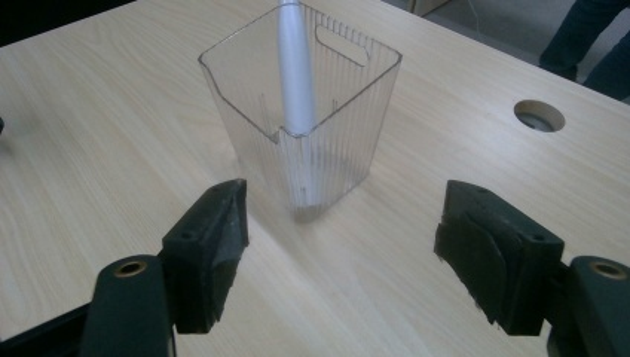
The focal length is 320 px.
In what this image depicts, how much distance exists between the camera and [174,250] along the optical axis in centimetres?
6.7

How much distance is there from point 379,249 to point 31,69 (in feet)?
1.51

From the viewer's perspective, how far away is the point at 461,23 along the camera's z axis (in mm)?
1506

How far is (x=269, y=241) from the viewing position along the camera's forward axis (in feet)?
0.83

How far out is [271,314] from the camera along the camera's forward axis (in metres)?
0.22

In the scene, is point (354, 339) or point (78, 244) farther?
point (78, 244)

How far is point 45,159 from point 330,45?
0.29 metres

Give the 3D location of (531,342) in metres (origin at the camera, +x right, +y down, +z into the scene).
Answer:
(0.142, 0.107, 0.209)

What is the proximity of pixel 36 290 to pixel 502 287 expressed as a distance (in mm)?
297

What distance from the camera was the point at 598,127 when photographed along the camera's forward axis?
0.32 meters

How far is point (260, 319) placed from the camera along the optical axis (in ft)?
0.72

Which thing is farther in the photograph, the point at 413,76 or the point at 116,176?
the point at 413,76

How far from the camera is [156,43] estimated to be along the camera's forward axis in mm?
421

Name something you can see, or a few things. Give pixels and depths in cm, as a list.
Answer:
- toothbrush handle (294, 66): 23.0 cm
- container (342, 149): 22.1 cm

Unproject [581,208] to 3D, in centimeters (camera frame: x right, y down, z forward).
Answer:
(22.4, 2.6, 26.8)

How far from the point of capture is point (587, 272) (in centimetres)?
6.2

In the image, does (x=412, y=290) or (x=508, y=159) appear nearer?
(x=412, y=290)

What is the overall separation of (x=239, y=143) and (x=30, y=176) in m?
0.21
